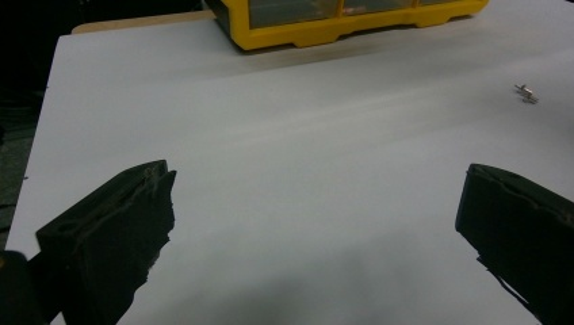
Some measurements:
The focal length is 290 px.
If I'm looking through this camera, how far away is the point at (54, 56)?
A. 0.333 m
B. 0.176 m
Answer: A. 0.333 m
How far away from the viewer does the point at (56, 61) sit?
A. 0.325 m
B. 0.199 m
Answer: A. 0.325 m
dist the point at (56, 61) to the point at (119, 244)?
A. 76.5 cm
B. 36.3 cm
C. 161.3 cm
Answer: B. 36.3 cm
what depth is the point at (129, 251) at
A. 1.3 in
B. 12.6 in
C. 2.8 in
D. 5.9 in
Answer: C. 2.8 in
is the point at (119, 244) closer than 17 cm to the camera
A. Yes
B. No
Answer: A. Yes
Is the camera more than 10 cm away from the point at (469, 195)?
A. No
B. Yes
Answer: A. No
